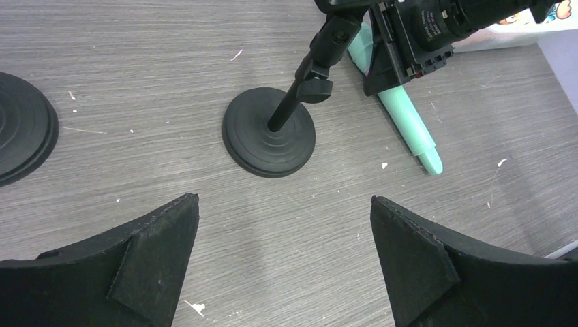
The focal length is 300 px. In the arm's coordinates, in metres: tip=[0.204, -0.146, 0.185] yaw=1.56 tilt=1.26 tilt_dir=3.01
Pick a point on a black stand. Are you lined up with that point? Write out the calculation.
Black stand: at (28, 119)
Where the gripper would land, going straight down: (229, 239)
Error right in the picture ≈ -0.190 m
Error up in the picture ≈ 0.095 m
Picture right, in the arm's axes = (cos(yaw), sin(yaw)) = (cos(1.56), sin(1.56)) = (0.011, 1.000)
Picture up, in the arm's axes = (-sin(yaw), cos(yaw)) = (-1.000, 0.011)
Move = error right × picture right + error up × picture up = -0.190 × (0.011, 1.000) + 0.095 × (-1.000, 0.011) = (-0.097, -0.189) m
Goal = tip + move = (0.204, -0.146) + (-0.097, -0.189) = (0.107, -0.335) m
Distance to move = √((-0.097)² + (-0.189)²) = 0.212 m
Lined up (within 0.02 m)? 0.212 ≥ 0.02, so no
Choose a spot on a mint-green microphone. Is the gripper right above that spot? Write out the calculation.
Mint-green microphone: at (400, 108)
Where the gripper would land, going straight down: (229, 239)
Error right in the picture ≈ 0.209 m
Error up in the picture ≈ 0.176 m
Picture right, in the arm's axes = (cos(yaw), sin(yaw)) = (cos(1.56), sin(1.56)) = (0.011, 1.000)
Picture up, in the arm's axes = (-sin(yaw), cos(yaw)) = (-1.000, 0.011)
Move = error right × picture right + error up × picture up = 0.209 × (0.011, 1.000) + 0.176 × (-1.000, 0.011) = (-0.174, 0.211) m
Goal = tip + move = (0.204, -0.146) + (-0.174, 0.211) = (0.030, 0.065) m
Distance to move = √((-0.174)² + 0.211²) = 0.273 m
Lined up (within 0.02 m)? 0.273 ≥ 0.02, so no
